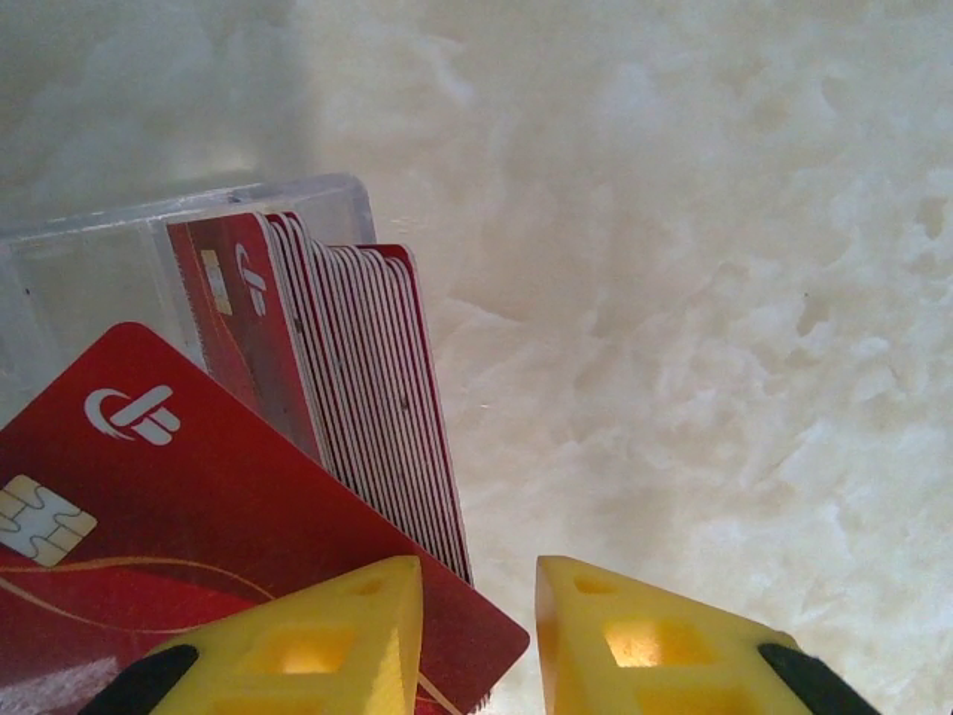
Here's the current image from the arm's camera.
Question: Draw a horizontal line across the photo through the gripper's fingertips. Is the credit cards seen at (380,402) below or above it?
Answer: above

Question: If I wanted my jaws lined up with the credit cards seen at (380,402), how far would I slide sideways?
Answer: 1.4 cm left

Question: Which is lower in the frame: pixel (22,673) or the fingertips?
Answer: pixel (22,673)

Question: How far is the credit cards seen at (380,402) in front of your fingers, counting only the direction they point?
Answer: 0.5 cm

